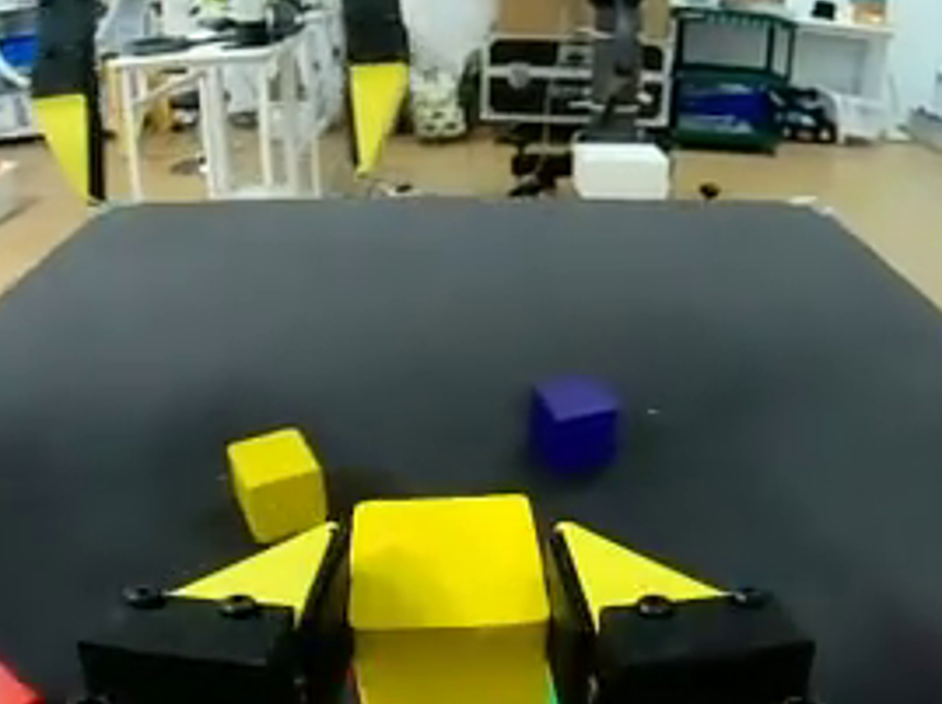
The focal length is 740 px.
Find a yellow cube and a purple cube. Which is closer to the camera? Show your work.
Yellow cube: at (278, 474), depth: about 27.1 cm
Purple cube: at (572, 411), depth: about 31.2 cm
Compare the depths: 27.1 < 31.2
Closer to the camera: yellow cube
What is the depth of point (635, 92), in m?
2.52
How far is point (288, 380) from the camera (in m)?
0.39
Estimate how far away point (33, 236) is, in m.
2.60
